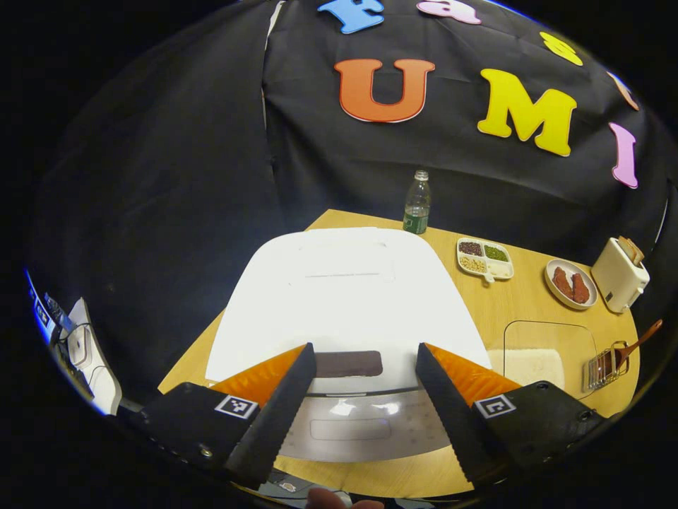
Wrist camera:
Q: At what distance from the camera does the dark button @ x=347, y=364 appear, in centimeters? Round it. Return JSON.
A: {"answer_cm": 15}
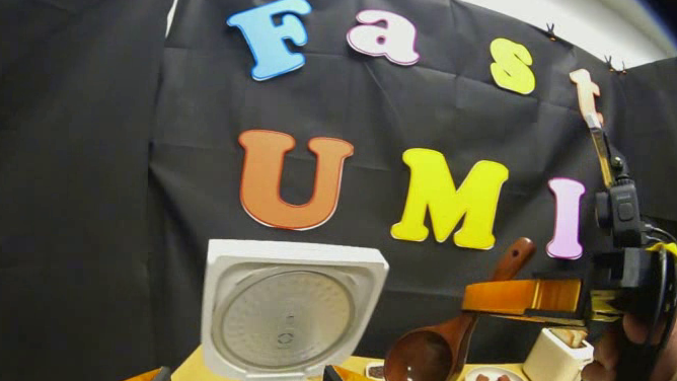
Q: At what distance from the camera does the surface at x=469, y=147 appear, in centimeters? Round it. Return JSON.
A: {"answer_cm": 89}
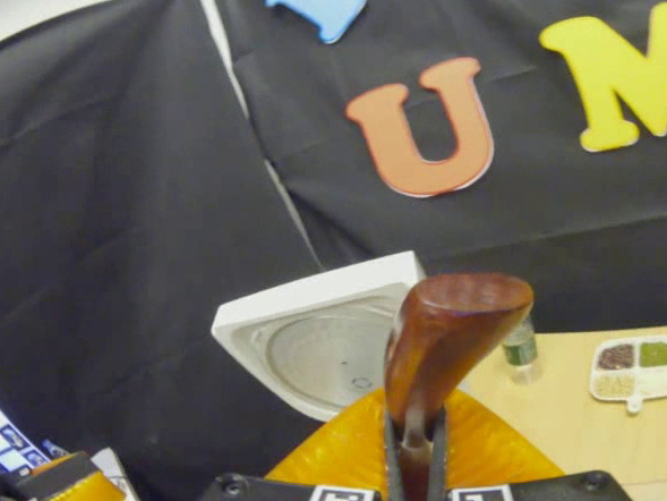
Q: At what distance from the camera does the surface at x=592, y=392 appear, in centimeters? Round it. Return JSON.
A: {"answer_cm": 43}
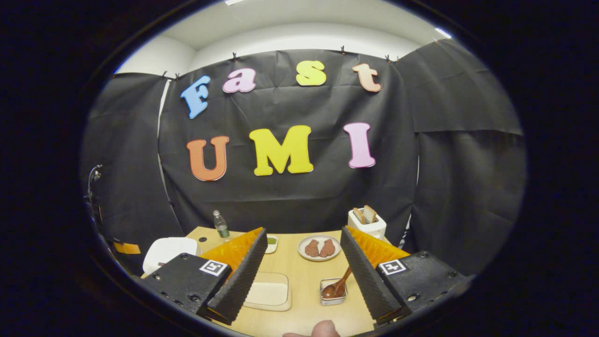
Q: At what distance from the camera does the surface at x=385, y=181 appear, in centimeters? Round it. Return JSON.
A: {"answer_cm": 88}
